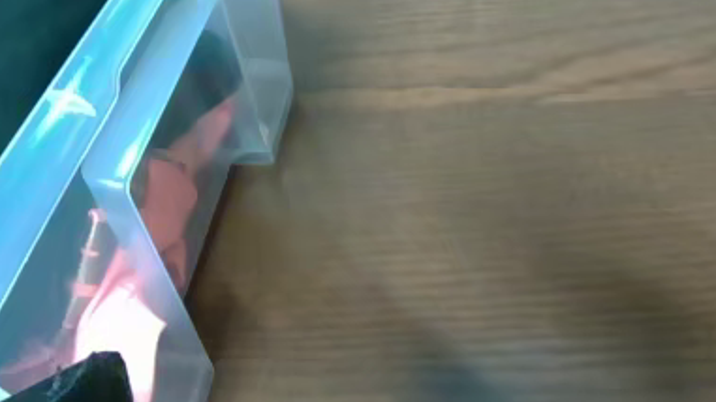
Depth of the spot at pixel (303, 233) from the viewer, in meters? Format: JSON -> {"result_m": 0.275}
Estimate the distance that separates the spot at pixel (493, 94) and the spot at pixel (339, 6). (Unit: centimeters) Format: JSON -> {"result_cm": 12.7}
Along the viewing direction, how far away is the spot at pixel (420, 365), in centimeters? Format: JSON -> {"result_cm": 22.8}
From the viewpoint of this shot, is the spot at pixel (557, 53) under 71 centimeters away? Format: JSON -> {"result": true}
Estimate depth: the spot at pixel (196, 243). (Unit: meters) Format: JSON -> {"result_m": 0.269}
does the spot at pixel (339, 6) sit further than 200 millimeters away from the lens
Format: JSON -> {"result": true}
